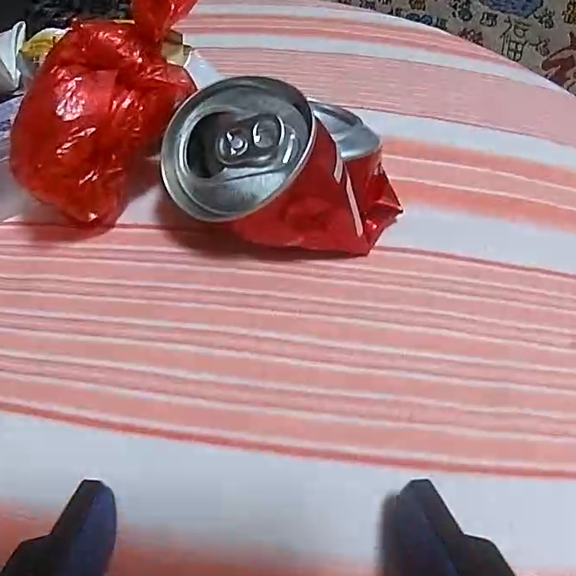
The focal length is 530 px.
Which vertical edge of the frame is the closest one to the red wrapper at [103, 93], right or left?
Answer:
Left
Suppose a half-photo thumbnail must include the red wrapper. Which half, right or left, should it show?
Answer:
Left
